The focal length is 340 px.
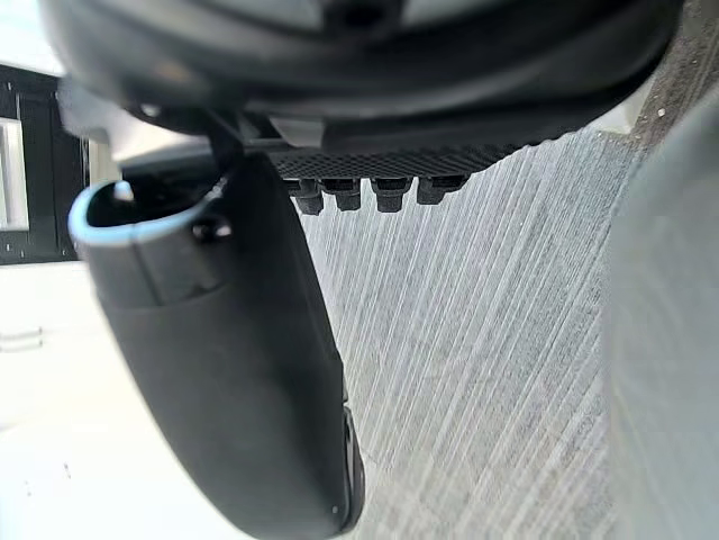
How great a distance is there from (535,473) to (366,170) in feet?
2.525

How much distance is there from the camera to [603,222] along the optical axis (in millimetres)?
534

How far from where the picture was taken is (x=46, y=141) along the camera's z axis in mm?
923

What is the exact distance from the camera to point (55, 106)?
0.909 m

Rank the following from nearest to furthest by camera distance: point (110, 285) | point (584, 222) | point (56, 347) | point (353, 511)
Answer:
point (110, 285), point (353, 511), point (584, 222), point (56, 347)

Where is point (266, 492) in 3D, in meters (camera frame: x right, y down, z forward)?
(-0.017, 0.038, 0.061)

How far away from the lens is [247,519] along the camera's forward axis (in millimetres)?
63

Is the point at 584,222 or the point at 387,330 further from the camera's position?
the point at 387,330

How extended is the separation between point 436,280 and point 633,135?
40.6 centimetres

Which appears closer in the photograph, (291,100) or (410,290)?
(291,100)

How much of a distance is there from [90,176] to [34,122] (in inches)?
7.45

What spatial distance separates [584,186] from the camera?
54.6 centimetres

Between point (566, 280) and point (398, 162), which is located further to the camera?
point (566, 280)

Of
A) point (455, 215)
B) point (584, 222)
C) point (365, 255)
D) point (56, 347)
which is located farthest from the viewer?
point (56, 347)

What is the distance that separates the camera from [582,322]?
569 mm

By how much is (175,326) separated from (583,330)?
25.97 inches

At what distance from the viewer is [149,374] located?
0.051m

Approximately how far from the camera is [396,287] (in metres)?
0.815

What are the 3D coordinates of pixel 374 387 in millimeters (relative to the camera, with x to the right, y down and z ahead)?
(29, 297, 899)

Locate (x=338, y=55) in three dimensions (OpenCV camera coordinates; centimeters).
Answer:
(-0.3, -2.8, 4.4)

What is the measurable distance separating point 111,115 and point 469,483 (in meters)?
0.893

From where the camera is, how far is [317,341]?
2.35 inches

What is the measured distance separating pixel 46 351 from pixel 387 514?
4.888 ft
